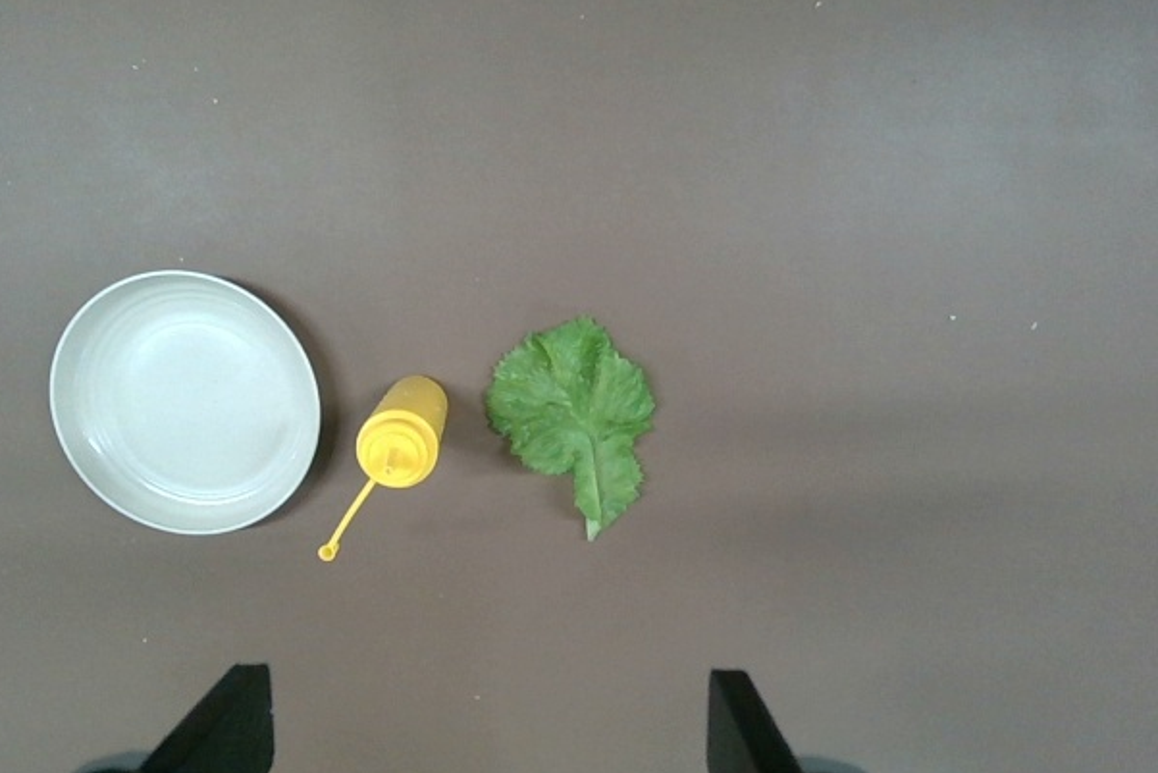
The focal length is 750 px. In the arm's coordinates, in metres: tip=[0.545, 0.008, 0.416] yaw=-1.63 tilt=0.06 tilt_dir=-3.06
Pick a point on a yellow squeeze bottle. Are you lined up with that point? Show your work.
Yellow squeeze bottle: at (405, 430)
Going straight down, the gripper lands at: (521, 404)
Error right in the picture ≈ -0.065 m
Error up in the picture ≈ 0.004 m
Picture right, in the arm's axes = (cos(yaw), sin(yaw)) = (cos(-1.63), sin(-1.63)) = (-0.059, -0.998)
Picture up, in the arm's axes = (-sin(yaw), cos(yaw)) = (0.998, -0.059)
Move = error right · picture right + error up · picture up = -0.065 · (-0.059, -0.998) + 0.004 · (0.998, -0.059) = (0.008, 0.065) m
Goal = tip + move = (0.545, 0.008) + (0.008, 0.065) = (0.553, 0.073) m
Length of the move = √(0.008² + 0.065²) = 0.065 m
Lined up (within 0.02 m)? 0.065 ≥ 0.02, so no
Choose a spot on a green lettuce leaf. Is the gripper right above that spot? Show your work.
Green lettuce leaf: at (575, 415)
Going straight down, the gripper lands at: (521, 404)
Error right in the picture ≈ 0.039 m
Error up in the picture ≈ -0.009 m
Picture right, in the arm's axes = (cos(yaw), sin(yaw)) = (cos(-1.63), sin(-1.63)) = (-0.059, -0.998)
Picture up, in the arm's axes = (-sin(yaw), cos(yaw)) = (0.998, -0.059)
Move = error right · picture right + error up · picture up = 0.039 · (-0.059, -0.998) + (-0.009) · (0.998, -0.059) = (-0.011, -0.038) m
Goal = tip + move = (0.545, 0.008) + (-0.011, -0.038) = (0.534, -0.030) m
Length of the move = √((-0.011)² + (-0.038)²) = 0.040 m
Lined up (within 0.02 m)? 0.040 ≥ 0.02, so no
